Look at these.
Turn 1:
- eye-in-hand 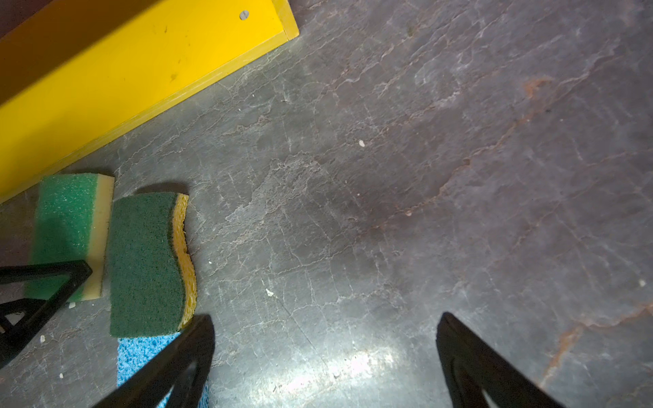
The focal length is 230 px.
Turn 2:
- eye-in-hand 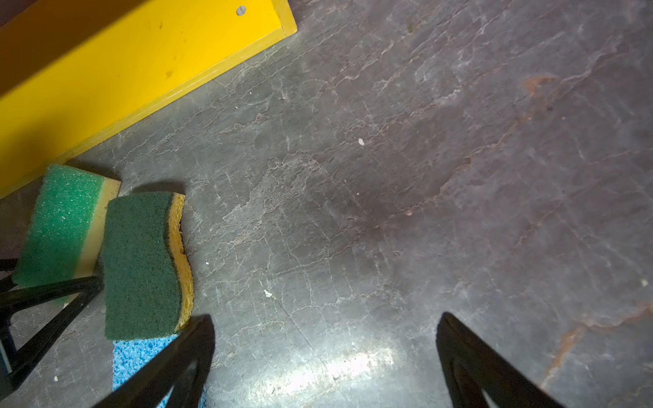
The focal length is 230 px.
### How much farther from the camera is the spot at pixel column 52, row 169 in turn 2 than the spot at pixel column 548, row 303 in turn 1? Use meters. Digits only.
0.065

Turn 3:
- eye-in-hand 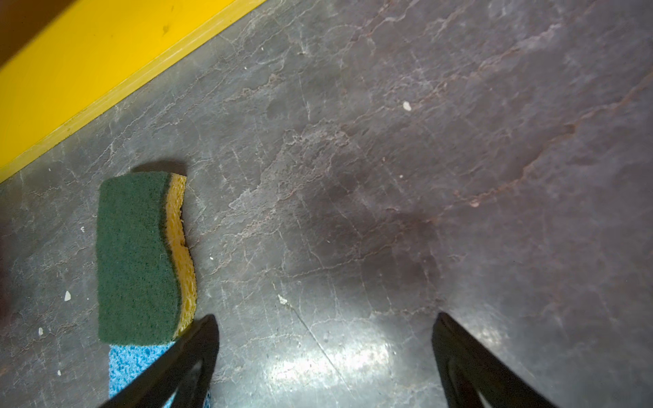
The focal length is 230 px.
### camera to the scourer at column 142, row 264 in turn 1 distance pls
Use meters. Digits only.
0.193

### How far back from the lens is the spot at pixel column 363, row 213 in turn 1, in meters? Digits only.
0.183

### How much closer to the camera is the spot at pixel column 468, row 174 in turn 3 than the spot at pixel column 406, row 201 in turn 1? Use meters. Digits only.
0.051

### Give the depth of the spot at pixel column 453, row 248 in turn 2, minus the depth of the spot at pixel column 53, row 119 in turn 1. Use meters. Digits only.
-0.094

